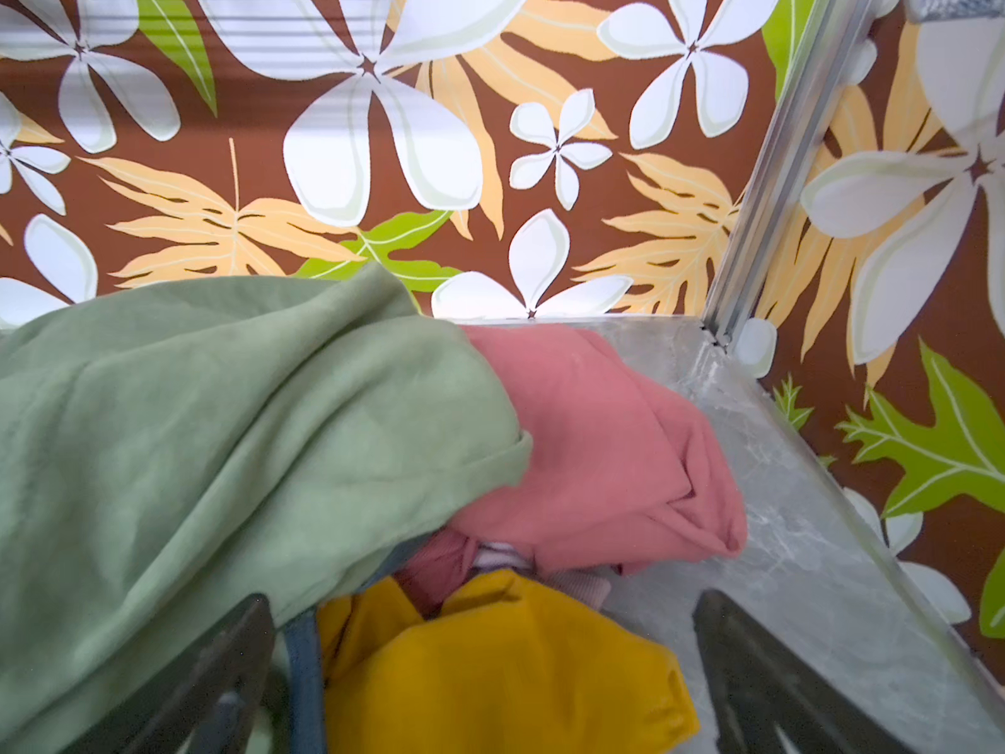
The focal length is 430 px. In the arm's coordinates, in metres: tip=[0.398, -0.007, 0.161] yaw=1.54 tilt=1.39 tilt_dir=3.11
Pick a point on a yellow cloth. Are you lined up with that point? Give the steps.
Yellow cloth: at (522, 673)
Where the gripper would land if lowered straight down: (477, 745)
Gap right in the image ≈ 0.018 m
Gap up in the image ≈ 0.022 m
Image right, in the arm's axes = (cos(yaw), sin(yaw)) = (cos(1.54), sin(1.54)) = (0.031, 1.000)
Image up, in the arm's axes = (-sin(yaw), cos(yaw)) = (-1.000, 0.031)
Move = gap right × image right + gap up × image up = 0.018 × (0.031, 1.000) + 0.022 × (-1.000, 0.031) = (-0.021, 0.019) m
Goal = tip + move = (0.398, -0.007) + (-0.021, 0.019) = (0.377, 0.012) m
Distance to move = √((-0.021)² + 0.019²) = 0.028 m
Lined up (within 0.02 m)? 0.028 ≥ 0.02, so no
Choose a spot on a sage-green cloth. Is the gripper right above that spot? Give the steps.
Sage-green cloth: at (202, 442)
Where the gripper would land if lowered straight down: (477, 745)
Gap right in the image ≈ -0.074 m
Gap up in the image ≈ 0.039 m
Image right, in the arm's axes = (cos(yaw), sin(yaw)) = (cos(1.54), sin(1.54)) = (0.031, 1.000)
Image up, in the arm's axes = (-sin(yaw), cos(yaw)) = (-1.000, 0.031)
Move = gap right × image right + gap up × image up = -0.074 × (0.031, 1.000) + 0.039 × (-1.000, 0.031) = (-0.041, -0.073) m
Goal = tip + move = (0.398, -0.007) + (-0.041, -0.073) = (0.357, -0.080) m
Distance to move = √((-0.041)² + (-0.073)²) = 0.084 m
Lined up (within 0.02 m)? 0.084 ≥ 0.02, so no
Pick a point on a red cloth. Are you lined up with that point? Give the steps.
Red cloth: at (627, 495)
Where the gripper would land if lowered straight down: (477, 745)
Gap right in the image ≈ 0.085 m
Gap up in the image ≈ 0.105 m
Image right, in the arm's axes = (cos(yaw), sin(yaw)) = (cos(1.54), sin(1.54)) = (0.031, 1.000)
Image up, in the arm's axes = (-sin(yaw), cos(yaw)) = (-1.000, 0.031)
Move = gap right × image right + gap up × image up = 0.085 × (0.031, 1.000) + 0.105 × (-1.000, 0.031) = (-0.102, 0.088) m
Goal = tip + move = (0.398, -0.007) + (-0.102, 0.088) = (0.296, 0.081) m
Distance to move = √((-0.102)² + 0.088²) = 0.135 m
Lined up (within 0.02 m)? 0.135 ≥ 0.02, so no
